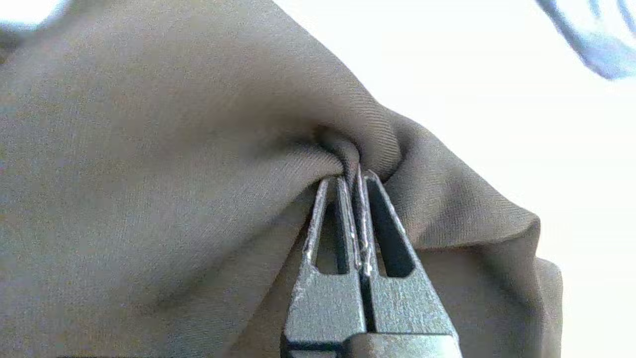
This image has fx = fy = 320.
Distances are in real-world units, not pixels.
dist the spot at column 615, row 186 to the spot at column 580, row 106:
8.1 cm.
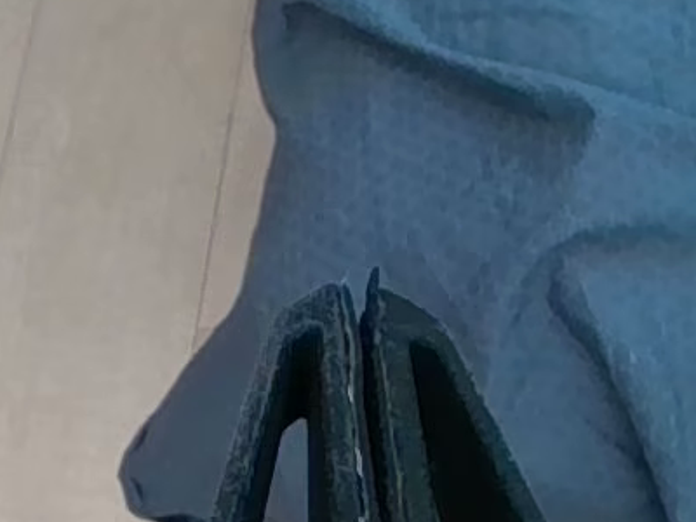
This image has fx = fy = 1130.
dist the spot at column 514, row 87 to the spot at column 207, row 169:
68.3 cm.
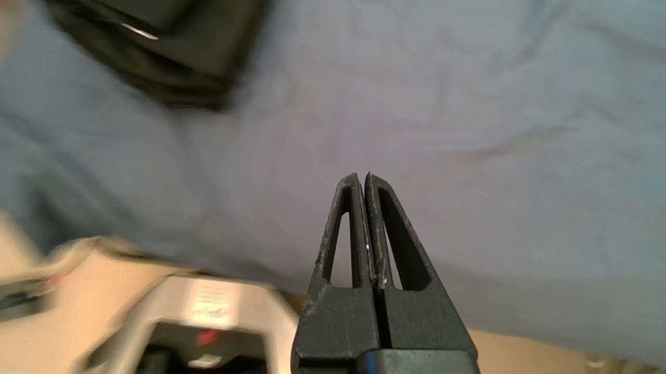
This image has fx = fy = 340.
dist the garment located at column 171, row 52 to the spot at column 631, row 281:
60.2 cm.
